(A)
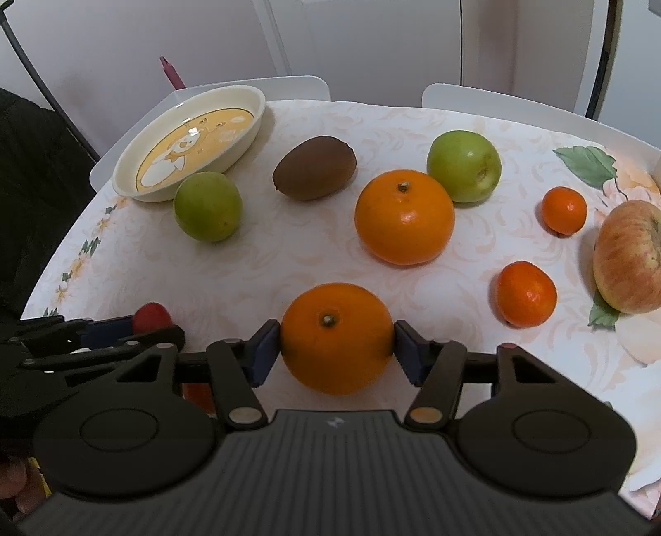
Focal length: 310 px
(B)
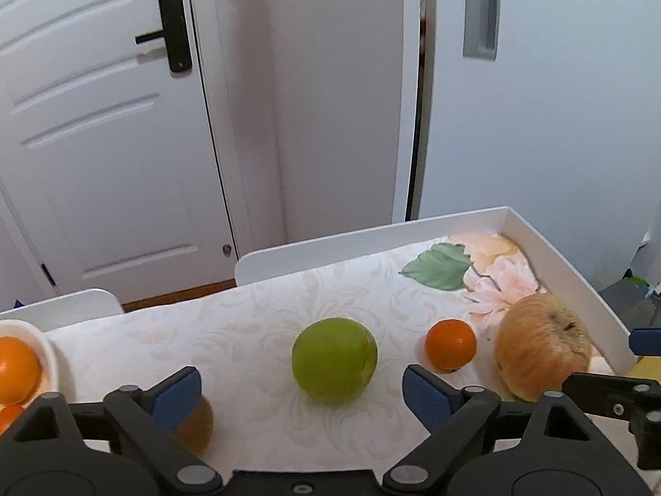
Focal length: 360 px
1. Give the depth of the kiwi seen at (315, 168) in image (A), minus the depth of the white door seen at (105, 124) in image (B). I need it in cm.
-66.1 cm
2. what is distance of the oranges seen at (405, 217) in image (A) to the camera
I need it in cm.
around 16.2 cm
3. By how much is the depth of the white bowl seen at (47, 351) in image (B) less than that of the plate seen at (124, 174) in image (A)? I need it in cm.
7.6 cm
